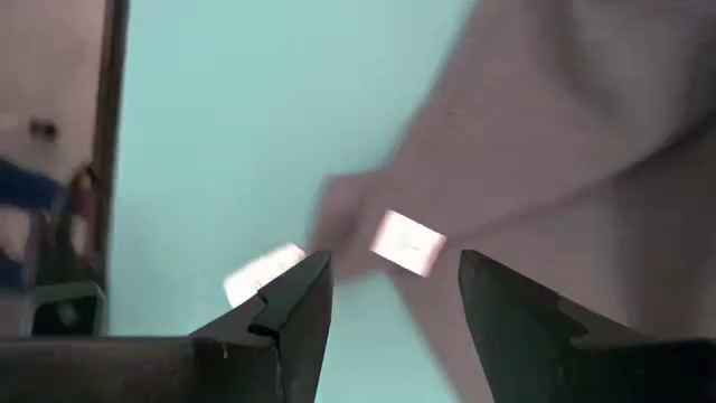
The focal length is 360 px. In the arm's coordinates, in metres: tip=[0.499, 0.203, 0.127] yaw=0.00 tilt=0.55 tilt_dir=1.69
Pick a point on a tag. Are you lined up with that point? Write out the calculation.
Tag: at (408, 240)
Going straight down, the gripper lands at: (391, 267)
Error right in the image ≈ 0.012 m
Error up in the image ≈ 0.017 m
Image right, in the arm's axes = (cos(yaw), sin(yaw)) = (cos(0.00), sin(0.00)) = (1.000, 0.000)
Image up, in the arm's axes = (-sin(yaw), cos(yaw)) = (0.000, 1.000)
Move = error right · image right + error up · image up = 0.012 · (1.000, 0.000) + 0.017 · (0.000, 1.000) = (0.012, 0.017) m
Target = tip + move = (0.499, 0.203) + (0.012, 0.017) = (0.511, 0.220) m
Length of the move = √(0.012² + 0.017²) = 0.021 m
Lined up (within 0.02 m)? 0.021 ≥ 0.02, so no
